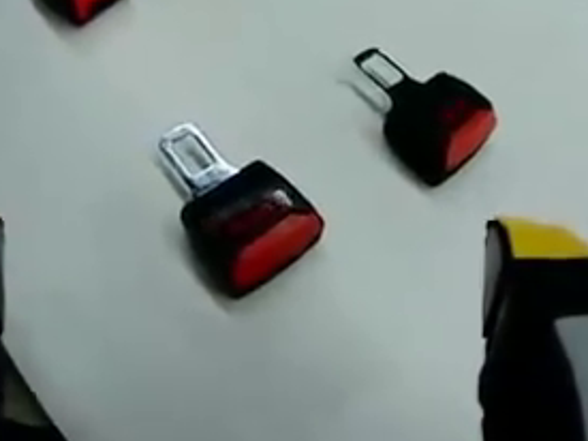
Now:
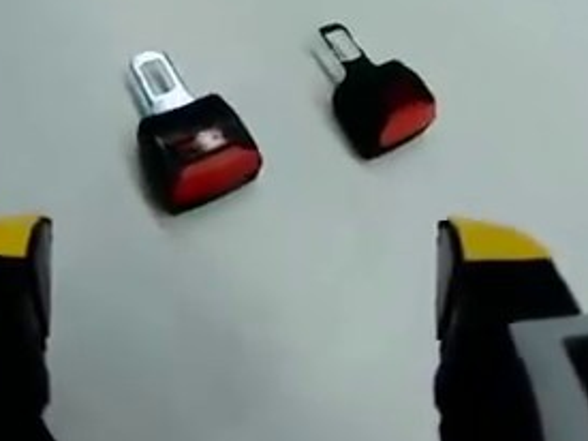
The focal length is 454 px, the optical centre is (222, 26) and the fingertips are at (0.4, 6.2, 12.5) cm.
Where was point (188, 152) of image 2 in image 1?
[243, 230]
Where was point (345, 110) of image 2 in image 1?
[399, 139]
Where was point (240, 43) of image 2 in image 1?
[269, 93]
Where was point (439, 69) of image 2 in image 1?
[483, 70]
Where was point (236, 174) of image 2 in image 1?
[298, 242]
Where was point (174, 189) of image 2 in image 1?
[234, 272]
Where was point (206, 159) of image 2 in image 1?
[263, 234]
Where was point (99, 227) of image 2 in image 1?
[163, 322]
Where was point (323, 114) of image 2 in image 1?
[377, 147]
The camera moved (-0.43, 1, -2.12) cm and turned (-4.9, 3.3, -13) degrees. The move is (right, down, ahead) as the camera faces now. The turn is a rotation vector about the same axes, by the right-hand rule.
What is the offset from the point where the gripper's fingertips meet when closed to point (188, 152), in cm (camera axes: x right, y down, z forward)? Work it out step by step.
Same point in image 1: (243, 230)
Lens distortion: too large to triangulate
Depth ≈ 19.6 cm
Right of the camera ≈ -1.5 cm
Down from the camera ≈ 5.6 cm
From the fingertips = (right, down, depth) - fingertips = (-1.5, 5.6, 19.6) - (0.4, 6.2, 12.5) = (-1.9, -0.6, 7.1) cm
Would the fingertips close on that exact spot? no
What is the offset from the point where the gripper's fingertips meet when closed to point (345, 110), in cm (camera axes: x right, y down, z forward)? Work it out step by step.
Same point in image 1: (399, 139)
Lens distortion: too large to triangulate
Depth ≈ 24.2 cm
Right of the camera ≈ 6.8 cm
Down from the camera ≈ 4.7 cm
From the fingertips = (right, down, depth) - fingertips = (6.8, 4.7, 24.2) - (0.4, 6.2, 12.5) = (6.4, -1.5, 11.7) cm
Would the fingertips close on that exact spot? no
